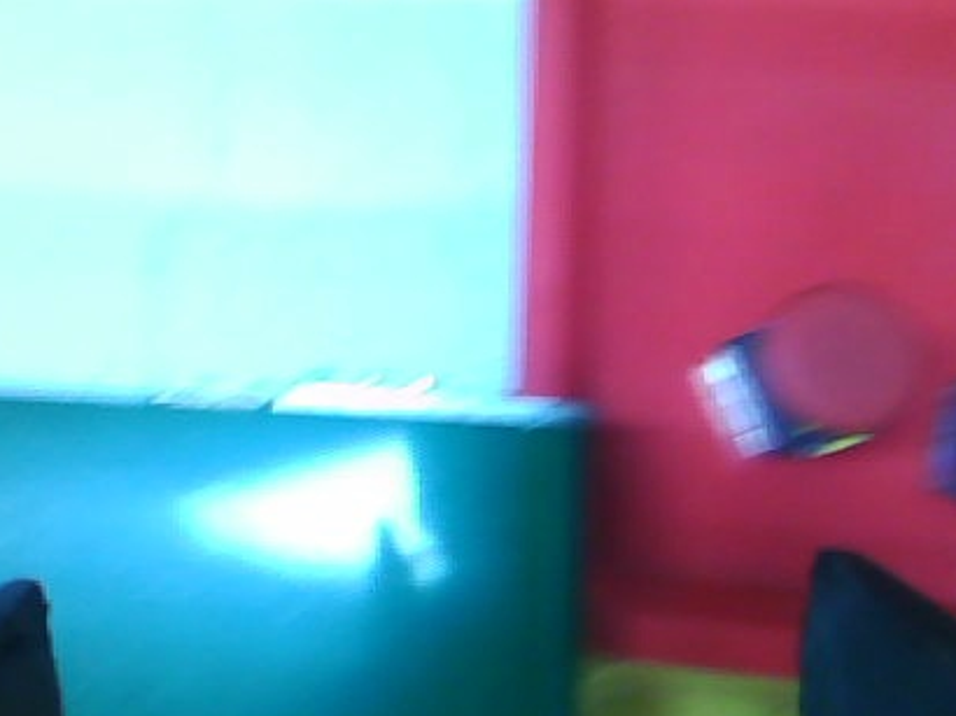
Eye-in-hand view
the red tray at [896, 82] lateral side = right
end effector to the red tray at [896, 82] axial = 27.9 cm
